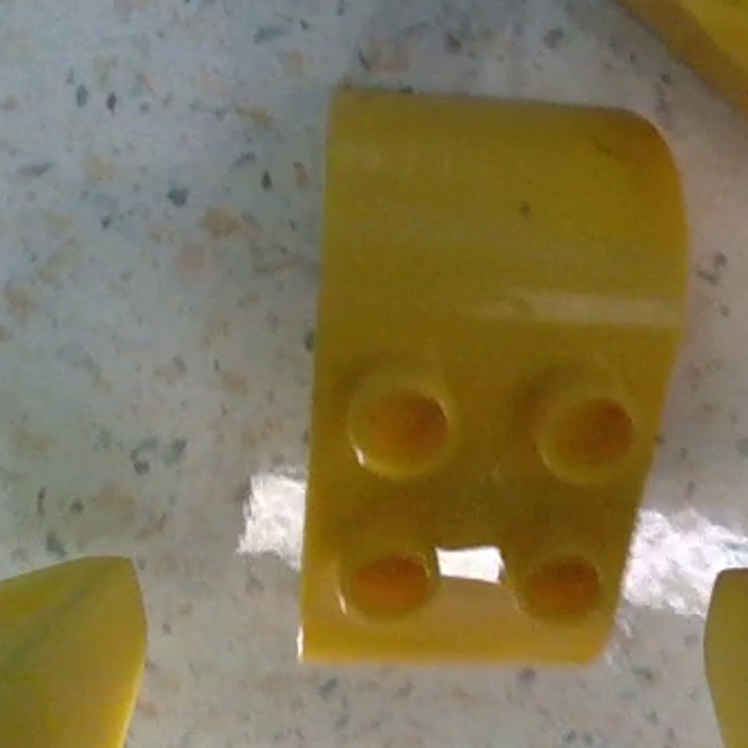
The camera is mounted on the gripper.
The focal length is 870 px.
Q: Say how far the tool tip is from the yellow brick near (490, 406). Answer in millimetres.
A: about 30 mm
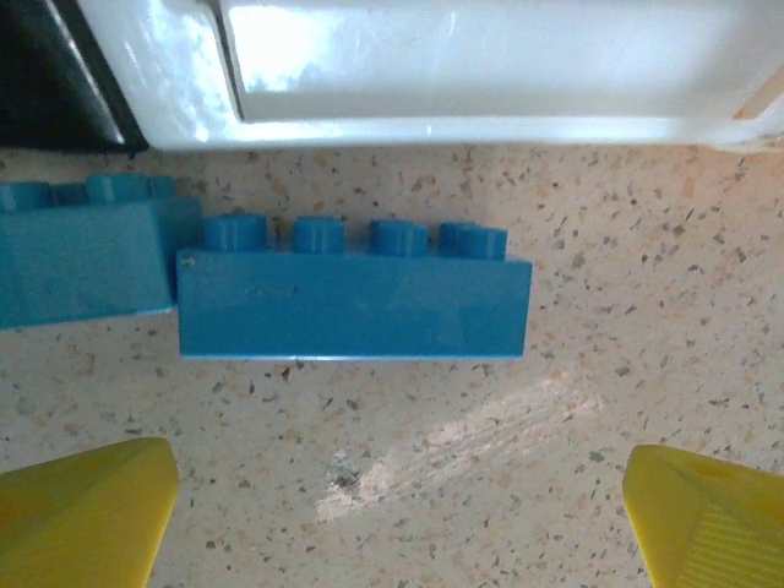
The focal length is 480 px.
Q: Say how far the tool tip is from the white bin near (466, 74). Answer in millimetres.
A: about 72 mm
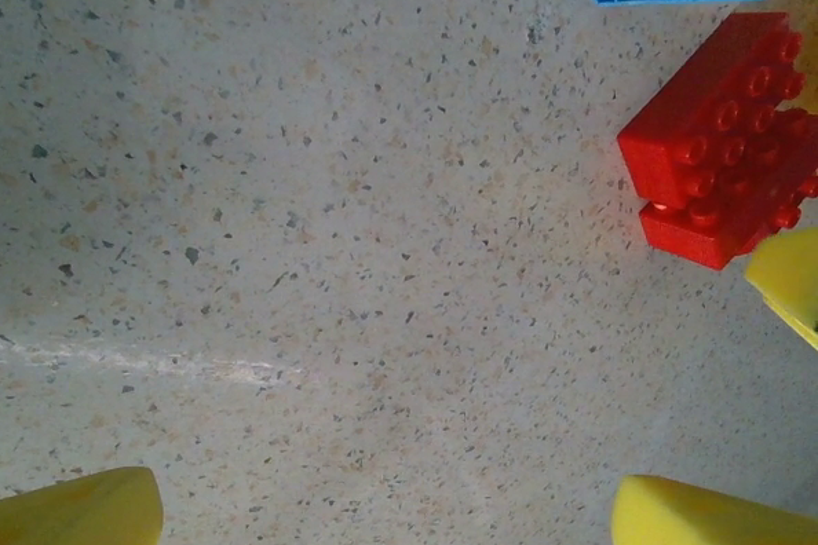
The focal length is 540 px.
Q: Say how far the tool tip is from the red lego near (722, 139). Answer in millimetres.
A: about 173 mm
